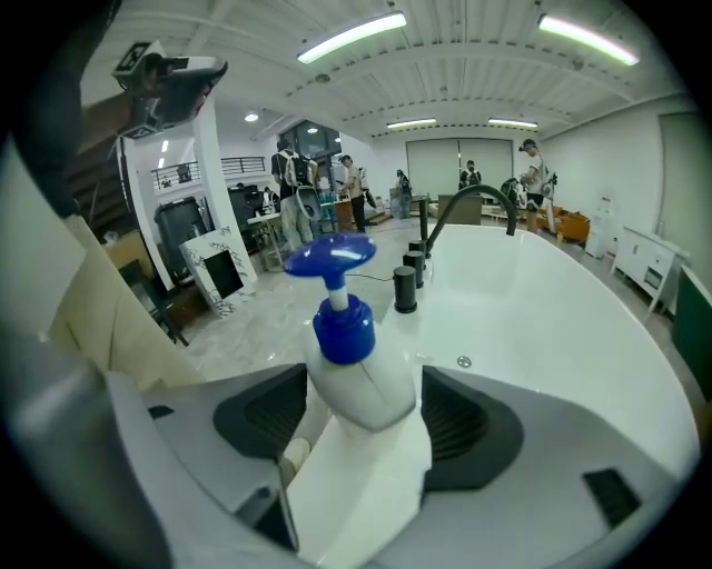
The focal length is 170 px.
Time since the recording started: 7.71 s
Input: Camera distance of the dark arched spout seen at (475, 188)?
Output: 1.2 feet
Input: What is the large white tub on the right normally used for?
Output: Bathing
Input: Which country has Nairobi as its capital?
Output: Kenya
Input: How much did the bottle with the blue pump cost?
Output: Can't tell from the photo
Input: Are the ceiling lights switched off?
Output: No, the ceiling lights are on.
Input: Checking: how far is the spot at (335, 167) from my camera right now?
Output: 20.0 feet
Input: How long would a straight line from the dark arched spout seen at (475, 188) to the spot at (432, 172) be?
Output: 19.9 feet
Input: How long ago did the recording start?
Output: 7.71 s ago
